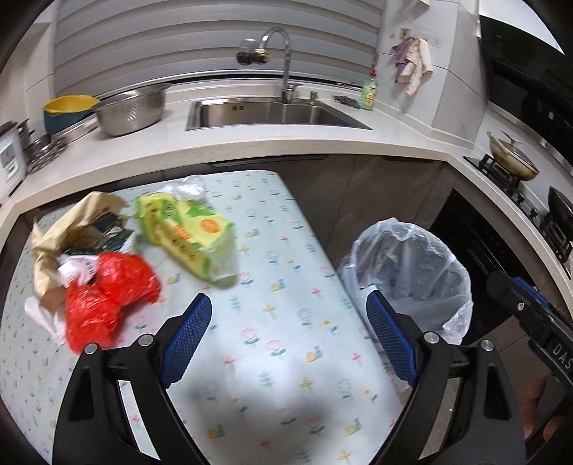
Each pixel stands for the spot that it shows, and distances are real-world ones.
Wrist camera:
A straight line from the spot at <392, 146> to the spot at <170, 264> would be 64.7 centimeters long.
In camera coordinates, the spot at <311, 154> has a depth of 52.0 centimeters.
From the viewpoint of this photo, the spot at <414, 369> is 5.8 centimeters away.
